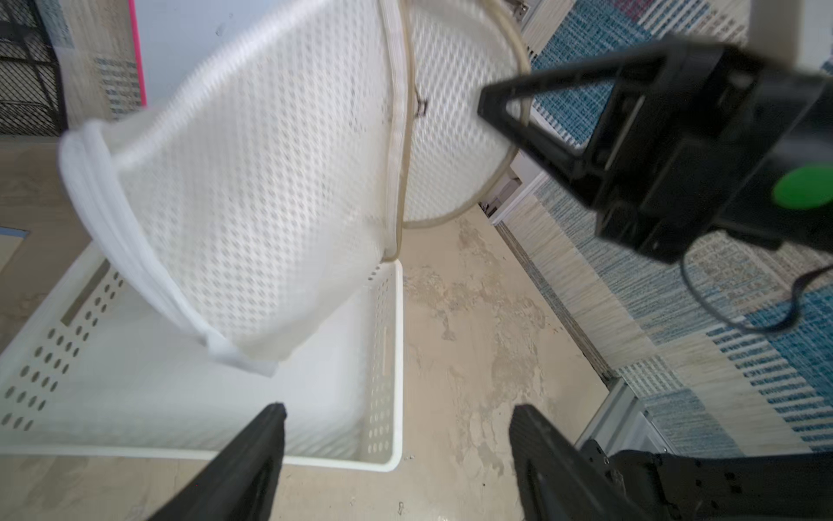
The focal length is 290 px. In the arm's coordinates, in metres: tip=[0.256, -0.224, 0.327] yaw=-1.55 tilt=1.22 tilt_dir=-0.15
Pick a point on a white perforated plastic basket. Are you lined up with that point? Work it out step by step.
White perforated plastic basket: at (111, 386)
Where the gripper would land, going straight down: (281, 489)
Error right in the image: about -0.186 m
Error up in the image: about 0.073 m
Image right, in the arm's axes = (cos(yaw), sin(yaw)) = (cos(-1.55), sin(-1.55)) = (0.021, -1.000)
Image up, in the arm's axes = (-sin(yaw), cos(yaw)) = (1.000, 0.021)
Move = error right * image right + error up * image up = -0.186 * (0.021, -1.000) + 0.073 * (1.000, 0.021) = (0.069, 0.188) m
Goal = tip + move = (0.256, -0.224) + (0.069, 0.188) = (0.325, -0.036) m
Length of the move = sqrt(0.069^2 + 0.188^2) = 0.200 m
Lined up (within 0.02 m)? 0.200 >= 0.02, so no
